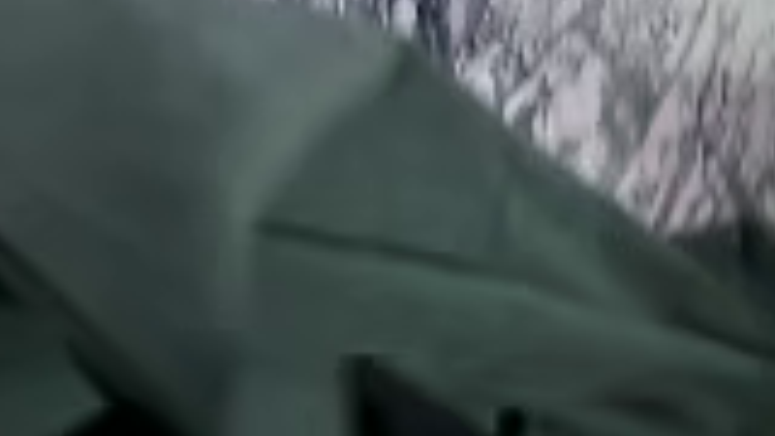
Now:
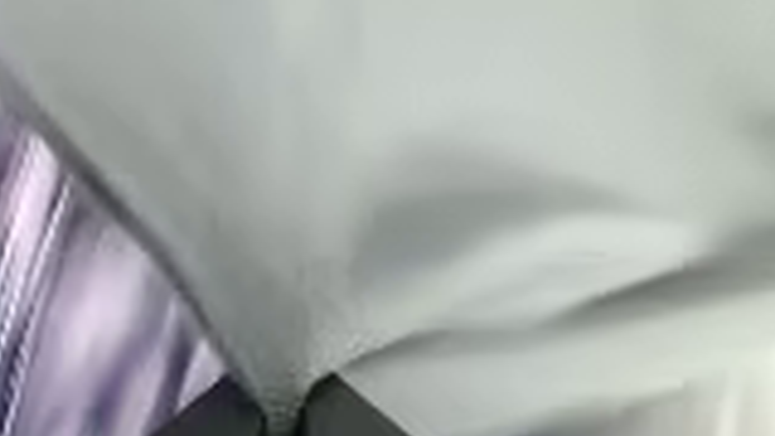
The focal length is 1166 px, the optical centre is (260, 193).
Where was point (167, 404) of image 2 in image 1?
out of view
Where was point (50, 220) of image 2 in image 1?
out of view
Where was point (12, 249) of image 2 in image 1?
out of view
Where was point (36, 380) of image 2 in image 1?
out of view
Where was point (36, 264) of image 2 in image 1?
out of view
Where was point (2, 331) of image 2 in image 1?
out of view
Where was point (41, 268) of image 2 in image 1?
out of view
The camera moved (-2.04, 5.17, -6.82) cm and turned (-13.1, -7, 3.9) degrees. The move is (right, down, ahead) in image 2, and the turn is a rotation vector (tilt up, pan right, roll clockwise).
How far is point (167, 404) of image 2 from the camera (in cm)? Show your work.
Same point in image 1: out of view, so can't triangulate
Depth ≈ 41.4 cm
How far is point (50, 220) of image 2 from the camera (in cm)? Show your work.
Same point in image 1: out of view, so can't triangulate
Depth ≈ 36.8 cm
